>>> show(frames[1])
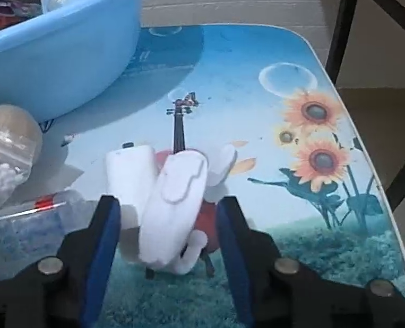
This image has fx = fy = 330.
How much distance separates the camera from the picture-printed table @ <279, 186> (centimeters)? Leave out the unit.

18.8

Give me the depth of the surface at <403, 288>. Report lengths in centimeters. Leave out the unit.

14.0

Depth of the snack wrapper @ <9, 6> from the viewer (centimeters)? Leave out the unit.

14.5

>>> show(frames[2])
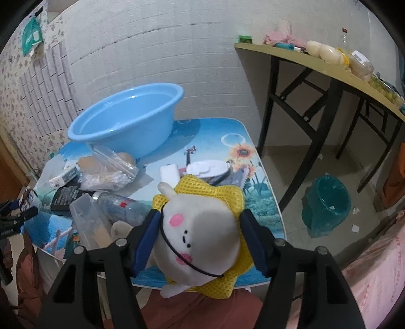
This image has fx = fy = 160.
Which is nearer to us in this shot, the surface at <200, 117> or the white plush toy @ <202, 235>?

white plush toy @ <202, 235>

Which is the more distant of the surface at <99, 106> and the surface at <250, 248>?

surface at <99, 106>

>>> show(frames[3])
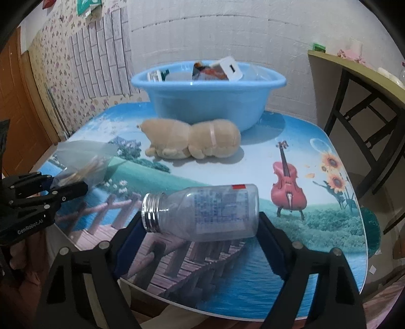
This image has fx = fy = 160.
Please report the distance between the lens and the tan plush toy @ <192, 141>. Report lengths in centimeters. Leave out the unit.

16.9

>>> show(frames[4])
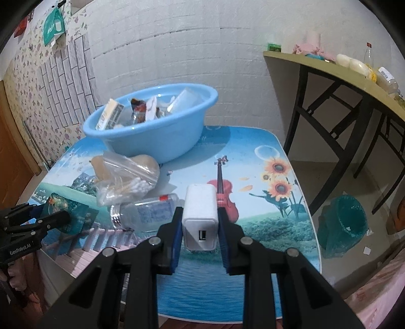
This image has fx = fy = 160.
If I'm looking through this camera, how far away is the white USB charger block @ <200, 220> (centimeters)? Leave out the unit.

10.3

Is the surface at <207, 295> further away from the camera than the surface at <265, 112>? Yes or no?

no

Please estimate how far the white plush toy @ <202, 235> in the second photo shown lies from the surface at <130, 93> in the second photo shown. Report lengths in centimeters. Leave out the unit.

40.7

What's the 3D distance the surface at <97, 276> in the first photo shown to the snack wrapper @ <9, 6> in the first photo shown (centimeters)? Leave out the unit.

15.7

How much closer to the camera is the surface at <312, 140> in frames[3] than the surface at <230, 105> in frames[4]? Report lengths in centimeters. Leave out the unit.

50.0

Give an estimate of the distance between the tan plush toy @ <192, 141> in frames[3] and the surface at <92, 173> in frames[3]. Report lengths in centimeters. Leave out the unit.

13.6

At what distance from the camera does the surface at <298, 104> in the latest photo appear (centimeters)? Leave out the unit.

56.0

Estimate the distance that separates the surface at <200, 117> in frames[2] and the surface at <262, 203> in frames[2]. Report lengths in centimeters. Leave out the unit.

72.9

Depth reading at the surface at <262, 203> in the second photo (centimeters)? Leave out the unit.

19.9

